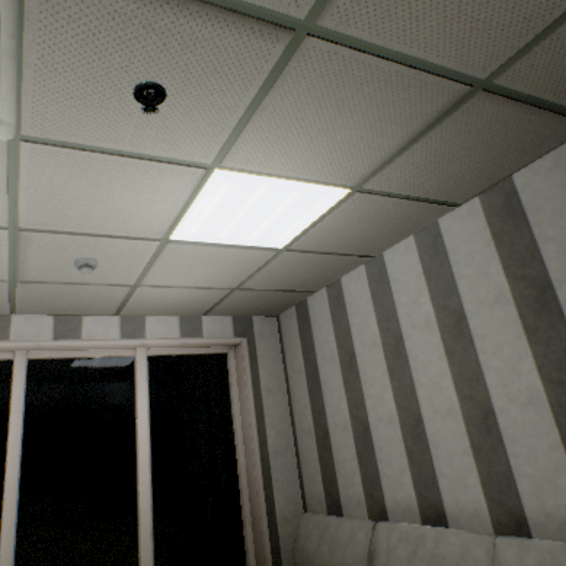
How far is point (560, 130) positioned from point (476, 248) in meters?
0.97

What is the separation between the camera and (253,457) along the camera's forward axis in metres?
5.21

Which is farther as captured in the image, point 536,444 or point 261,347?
point 261,347

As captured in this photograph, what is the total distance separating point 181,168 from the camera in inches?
99.2

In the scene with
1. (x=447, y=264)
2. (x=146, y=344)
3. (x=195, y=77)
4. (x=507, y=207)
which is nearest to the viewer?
(x=195, y=77)

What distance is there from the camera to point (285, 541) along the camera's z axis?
512 cm

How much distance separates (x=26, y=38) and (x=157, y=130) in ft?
2.29

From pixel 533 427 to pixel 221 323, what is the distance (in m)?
3.42

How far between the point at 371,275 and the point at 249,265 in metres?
1.17

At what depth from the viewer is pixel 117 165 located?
7.88 feet

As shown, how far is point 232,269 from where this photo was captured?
13.6 ft

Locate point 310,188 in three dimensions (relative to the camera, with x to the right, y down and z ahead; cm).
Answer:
(17, -61, 296)

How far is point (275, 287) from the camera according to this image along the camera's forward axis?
15.8 feet

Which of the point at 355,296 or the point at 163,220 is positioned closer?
the point at 163,220

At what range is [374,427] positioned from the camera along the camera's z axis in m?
4.35

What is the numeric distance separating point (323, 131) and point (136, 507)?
162 inches

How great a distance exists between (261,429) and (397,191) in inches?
132

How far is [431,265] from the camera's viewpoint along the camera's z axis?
381 centimetres

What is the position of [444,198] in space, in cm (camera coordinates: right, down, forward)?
(114, -61, 339)

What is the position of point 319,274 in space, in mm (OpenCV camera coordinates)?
(343, -99, 4605)

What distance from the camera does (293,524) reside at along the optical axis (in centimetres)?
521

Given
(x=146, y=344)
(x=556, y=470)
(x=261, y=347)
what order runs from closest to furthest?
1. (x=556, y=470)
2. (x=146, y=344)
3. (x=261, y=347)

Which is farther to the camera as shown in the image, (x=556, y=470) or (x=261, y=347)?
(x=261, y=347)
